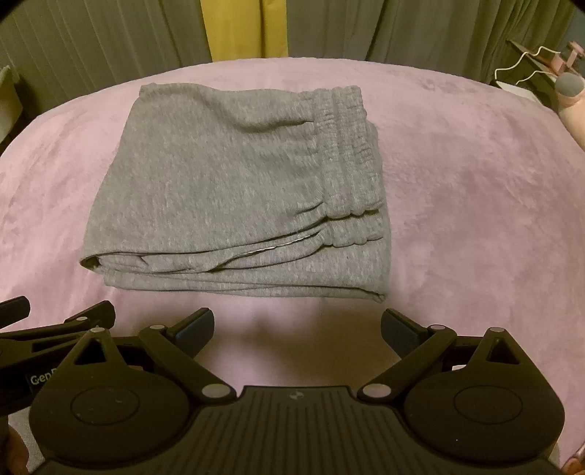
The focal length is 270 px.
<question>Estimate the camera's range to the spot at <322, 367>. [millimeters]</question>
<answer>About 194 millimeters</answer>
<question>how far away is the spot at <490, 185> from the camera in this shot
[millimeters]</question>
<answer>About 269 millimeters</answer>
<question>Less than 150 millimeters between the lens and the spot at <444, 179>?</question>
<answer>No</answer>
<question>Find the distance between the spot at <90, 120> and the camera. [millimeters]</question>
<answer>About 329 millimeters</answer>
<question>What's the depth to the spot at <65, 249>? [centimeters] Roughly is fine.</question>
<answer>About 23 centimeters</answer>
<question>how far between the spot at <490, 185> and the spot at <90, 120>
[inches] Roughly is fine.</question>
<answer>About 24 inches</answer>
